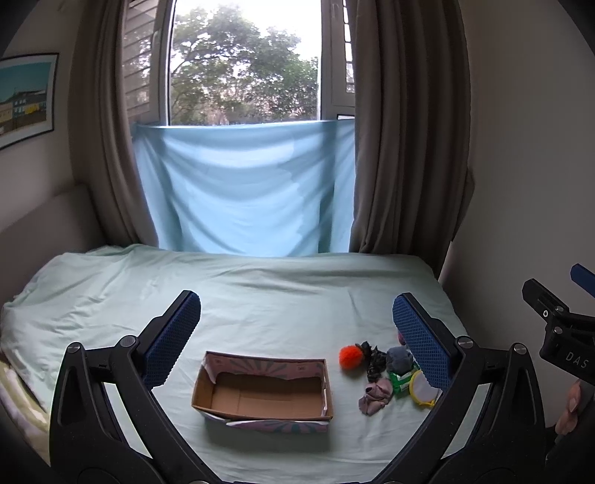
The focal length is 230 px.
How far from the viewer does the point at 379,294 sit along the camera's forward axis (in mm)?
832

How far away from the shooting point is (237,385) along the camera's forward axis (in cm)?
47.9

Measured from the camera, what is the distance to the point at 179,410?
0.39m

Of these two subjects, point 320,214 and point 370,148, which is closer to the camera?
point 370,148

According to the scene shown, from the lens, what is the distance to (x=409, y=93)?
2.320 ft

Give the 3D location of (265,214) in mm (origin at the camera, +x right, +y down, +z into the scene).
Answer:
(-159, -88, 1120)

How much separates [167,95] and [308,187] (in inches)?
39.31

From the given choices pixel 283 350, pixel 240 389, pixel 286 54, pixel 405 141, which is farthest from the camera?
pixel 286 54

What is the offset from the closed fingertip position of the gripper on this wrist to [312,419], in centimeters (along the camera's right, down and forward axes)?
(2.9, 33.7, 21.0)

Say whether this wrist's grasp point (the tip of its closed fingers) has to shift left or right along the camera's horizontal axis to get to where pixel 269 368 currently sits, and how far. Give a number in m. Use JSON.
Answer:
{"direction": "left", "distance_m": 0.069}

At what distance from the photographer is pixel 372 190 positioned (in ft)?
2.85

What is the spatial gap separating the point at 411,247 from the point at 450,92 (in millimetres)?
756

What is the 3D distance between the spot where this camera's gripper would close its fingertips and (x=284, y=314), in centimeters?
66.6

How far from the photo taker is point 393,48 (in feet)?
1.97

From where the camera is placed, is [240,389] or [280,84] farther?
[280,84]

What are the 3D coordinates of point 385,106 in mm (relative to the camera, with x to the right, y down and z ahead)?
(330, -470, 721)

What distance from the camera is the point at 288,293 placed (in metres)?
0.84

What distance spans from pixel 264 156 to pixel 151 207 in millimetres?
715

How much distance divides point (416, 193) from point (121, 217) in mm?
1533

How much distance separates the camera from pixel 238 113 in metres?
1.05

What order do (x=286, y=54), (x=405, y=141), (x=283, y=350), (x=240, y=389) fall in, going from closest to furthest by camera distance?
(x=240, y=389) → (x=283, y=350) → (x=405, y=141) → (x=286, y=54)

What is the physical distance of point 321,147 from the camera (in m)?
1.01

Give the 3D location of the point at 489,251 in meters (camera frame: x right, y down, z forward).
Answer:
(0.732, 0.074, 0.638)

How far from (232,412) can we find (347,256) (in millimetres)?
766

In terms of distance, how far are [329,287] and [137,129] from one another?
1330mm

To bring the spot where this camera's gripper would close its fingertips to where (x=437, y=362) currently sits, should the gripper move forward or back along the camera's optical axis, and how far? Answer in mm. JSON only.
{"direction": "back", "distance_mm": 64}

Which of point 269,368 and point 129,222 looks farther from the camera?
point 129,222
